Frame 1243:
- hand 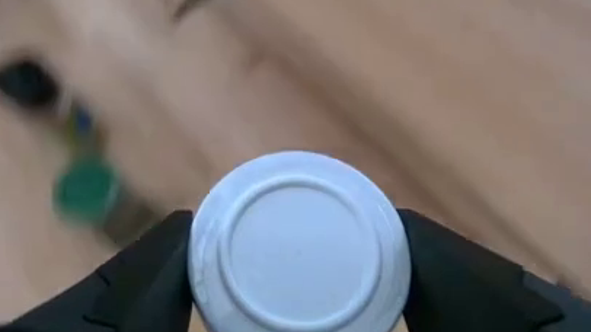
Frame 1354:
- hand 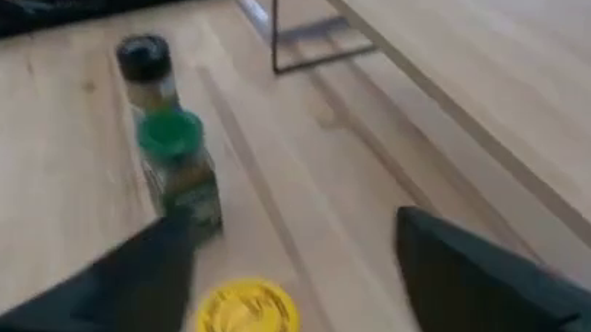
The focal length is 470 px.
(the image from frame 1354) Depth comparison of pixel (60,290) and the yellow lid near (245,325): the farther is the yellow lid near (245,325).
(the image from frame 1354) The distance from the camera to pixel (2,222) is 38.4 centimeters.
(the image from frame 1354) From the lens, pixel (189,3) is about 65.8 centimeters away.
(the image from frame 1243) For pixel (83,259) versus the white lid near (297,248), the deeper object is pixel (83,259).
